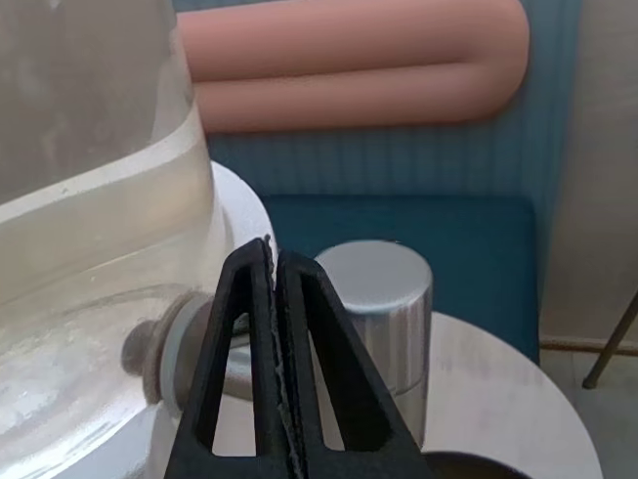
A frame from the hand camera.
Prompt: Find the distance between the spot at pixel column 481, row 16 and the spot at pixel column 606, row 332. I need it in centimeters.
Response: 69.5 cm

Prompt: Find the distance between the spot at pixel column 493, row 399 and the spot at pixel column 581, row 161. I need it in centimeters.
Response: 78.2 cm

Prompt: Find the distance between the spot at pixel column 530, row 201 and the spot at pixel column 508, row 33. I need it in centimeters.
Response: 30.5 cm

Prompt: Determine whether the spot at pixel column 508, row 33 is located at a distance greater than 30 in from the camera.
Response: yes

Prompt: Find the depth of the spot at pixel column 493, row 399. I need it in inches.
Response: 17.7 in

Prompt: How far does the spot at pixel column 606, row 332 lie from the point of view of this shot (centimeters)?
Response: 133.3 cm

